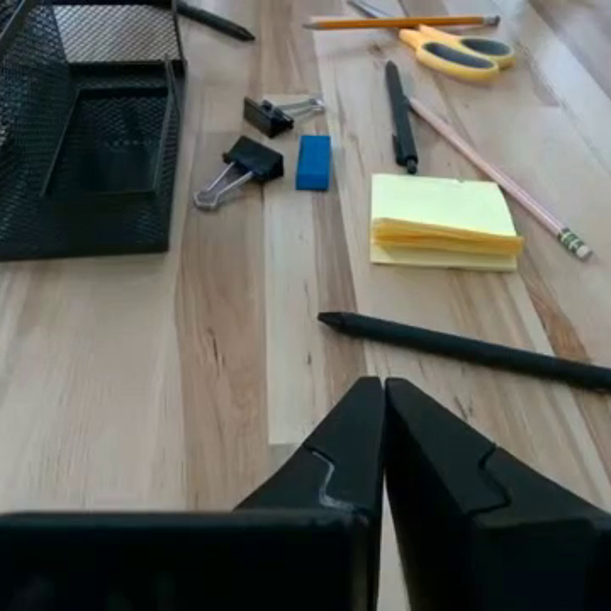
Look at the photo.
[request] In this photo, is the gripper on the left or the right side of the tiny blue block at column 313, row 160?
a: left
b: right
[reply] b: right
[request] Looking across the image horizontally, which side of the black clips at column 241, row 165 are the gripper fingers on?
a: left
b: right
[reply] b: right
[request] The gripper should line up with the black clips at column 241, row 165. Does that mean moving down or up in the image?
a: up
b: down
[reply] a: up
